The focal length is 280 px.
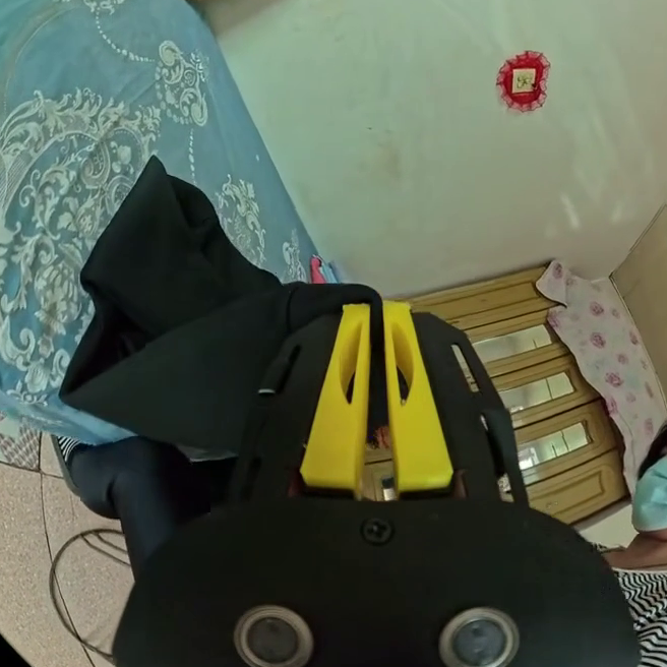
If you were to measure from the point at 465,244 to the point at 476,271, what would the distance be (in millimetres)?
396

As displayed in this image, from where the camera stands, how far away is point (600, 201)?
4.158 feet

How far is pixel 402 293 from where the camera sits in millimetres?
2176

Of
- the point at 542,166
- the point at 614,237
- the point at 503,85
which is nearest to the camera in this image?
the point at 503,85

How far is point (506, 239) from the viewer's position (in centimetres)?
165.6

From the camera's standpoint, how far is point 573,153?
3.203 ft

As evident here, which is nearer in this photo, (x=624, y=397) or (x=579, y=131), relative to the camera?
(x=579, y=131)

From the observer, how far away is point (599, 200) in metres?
1.261

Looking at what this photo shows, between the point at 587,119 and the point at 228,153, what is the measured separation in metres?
1.644

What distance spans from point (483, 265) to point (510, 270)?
12.91 inches

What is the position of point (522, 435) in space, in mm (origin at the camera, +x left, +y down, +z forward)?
(-1252, 722, 1596)

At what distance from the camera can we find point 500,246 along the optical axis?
5.657 feet

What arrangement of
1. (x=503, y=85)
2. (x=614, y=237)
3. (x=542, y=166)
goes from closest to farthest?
(x=503, y=85) < (x=542, y=166) < (x=614, y=237)

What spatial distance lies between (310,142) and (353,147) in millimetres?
184

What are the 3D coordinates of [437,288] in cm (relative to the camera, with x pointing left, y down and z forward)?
(-83.5, -36.2, 217.0)

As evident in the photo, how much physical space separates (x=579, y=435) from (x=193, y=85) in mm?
2676

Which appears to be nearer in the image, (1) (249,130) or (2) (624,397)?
(1) (249,130)

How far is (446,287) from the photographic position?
2.163 m

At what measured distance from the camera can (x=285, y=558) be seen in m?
0.047

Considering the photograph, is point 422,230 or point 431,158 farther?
point 422,230

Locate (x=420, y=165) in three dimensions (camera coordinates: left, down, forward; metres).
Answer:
(-0.388, -0.788, 1.148)

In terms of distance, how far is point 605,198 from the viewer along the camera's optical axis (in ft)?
4.058

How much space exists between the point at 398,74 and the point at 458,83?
251 millimetres
